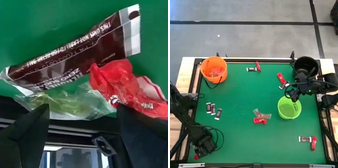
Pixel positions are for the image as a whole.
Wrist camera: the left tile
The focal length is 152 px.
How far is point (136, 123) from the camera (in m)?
0.080
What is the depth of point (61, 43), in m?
0.075
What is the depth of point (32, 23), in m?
0.064
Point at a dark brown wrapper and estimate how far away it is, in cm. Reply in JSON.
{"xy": [75, 52], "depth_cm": 7.1}
